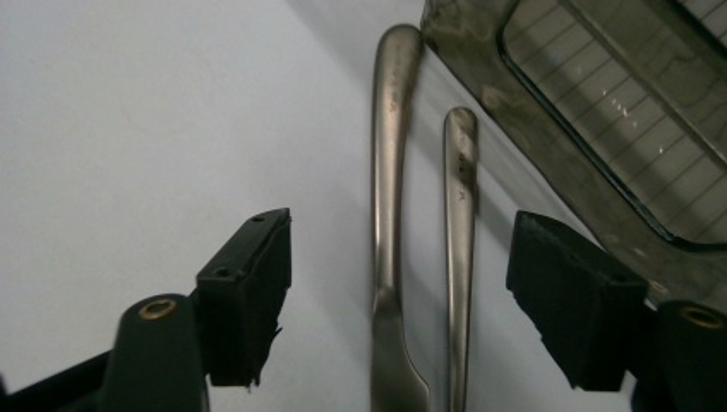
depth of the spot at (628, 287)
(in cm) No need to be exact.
6 cm

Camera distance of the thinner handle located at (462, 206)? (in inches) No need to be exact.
5 in

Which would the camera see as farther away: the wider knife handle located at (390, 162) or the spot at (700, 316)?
the wider knife handle located at (390, 162)

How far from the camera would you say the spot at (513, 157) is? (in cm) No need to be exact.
14 cm

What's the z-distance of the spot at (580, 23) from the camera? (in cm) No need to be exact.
15 cm

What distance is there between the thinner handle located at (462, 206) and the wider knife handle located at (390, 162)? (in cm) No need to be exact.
3 cm

